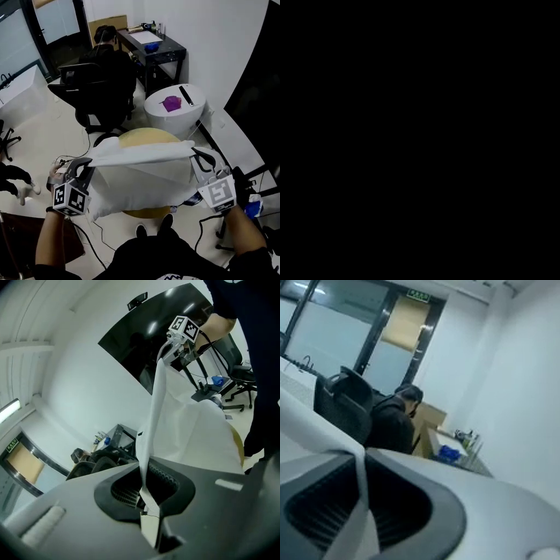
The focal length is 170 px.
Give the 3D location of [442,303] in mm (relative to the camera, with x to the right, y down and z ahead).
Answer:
(475, -1834, 2502)

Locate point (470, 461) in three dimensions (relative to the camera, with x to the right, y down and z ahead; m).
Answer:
(0.409, 0.337, 1.516)

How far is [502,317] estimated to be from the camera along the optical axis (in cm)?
206.1

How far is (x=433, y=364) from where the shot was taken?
2426 millimetres

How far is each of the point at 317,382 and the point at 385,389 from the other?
1938 mm

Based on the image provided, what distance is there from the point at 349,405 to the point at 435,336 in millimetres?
2043

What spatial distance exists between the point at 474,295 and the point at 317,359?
9.266 ft

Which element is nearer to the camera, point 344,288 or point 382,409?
point 382,409

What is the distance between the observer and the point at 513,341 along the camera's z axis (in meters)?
1.769

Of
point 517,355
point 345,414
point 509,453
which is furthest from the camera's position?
point 517,355

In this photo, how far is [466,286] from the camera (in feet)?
6.886

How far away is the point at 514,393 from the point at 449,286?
5.839ft

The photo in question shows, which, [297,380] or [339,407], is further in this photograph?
[297,380]

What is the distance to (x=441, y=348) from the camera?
2382mm

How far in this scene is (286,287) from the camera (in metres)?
2.169

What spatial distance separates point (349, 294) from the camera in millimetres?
2375

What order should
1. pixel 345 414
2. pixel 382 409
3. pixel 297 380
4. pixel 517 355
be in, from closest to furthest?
pixel 345 414
pixel 382 409
pixel 517 355
pixel 297 380

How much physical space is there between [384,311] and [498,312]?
1750mm

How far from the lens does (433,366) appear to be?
2.433 metres

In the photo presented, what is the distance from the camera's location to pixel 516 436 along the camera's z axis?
132.3 centimetres

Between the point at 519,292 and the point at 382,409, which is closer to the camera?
the point at 382,409

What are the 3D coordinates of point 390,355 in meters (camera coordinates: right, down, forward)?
(-0.450, -1.030, 2.685)

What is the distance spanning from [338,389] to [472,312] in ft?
7.816
